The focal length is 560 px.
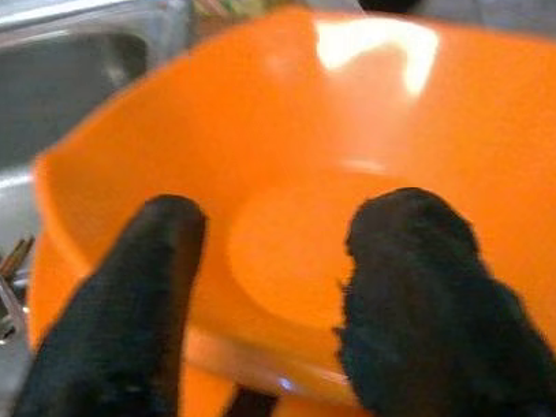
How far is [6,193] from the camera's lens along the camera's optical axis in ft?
1.77

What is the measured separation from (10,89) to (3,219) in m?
0.13

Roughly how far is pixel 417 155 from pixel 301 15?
0.277 feet

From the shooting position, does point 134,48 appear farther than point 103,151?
Yes

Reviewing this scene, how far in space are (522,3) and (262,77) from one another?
0.582 feet

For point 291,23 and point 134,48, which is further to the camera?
point 134,48

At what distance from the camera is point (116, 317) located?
67 millimetres

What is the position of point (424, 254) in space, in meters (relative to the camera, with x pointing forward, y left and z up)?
(0.080, -0.020, -0.006)

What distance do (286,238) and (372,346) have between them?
0.14 m

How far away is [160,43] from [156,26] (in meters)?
0.04

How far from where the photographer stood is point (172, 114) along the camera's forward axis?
9.25 inches

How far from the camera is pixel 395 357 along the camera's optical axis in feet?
0.26

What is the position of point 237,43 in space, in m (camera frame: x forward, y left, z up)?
(0.253, 0.020, 0.078)

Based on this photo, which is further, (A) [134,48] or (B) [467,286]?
(A) [134,48]

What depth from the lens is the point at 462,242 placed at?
0.09m

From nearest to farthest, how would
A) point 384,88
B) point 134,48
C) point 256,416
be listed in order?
1. point 256,416
2. point 384,88
3. point 134,48

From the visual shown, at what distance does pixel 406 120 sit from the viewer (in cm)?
23.9

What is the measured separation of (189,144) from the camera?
236 mm

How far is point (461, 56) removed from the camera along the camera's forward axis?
0.748 ft

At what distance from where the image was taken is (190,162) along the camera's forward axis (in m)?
0.23

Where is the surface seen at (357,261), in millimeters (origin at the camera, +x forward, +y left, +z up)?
(98, -13, -9)

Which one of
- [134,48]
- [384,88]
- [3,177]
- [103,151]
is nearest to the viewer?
[103,151]

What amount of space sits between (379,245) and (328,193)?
6.00 inches
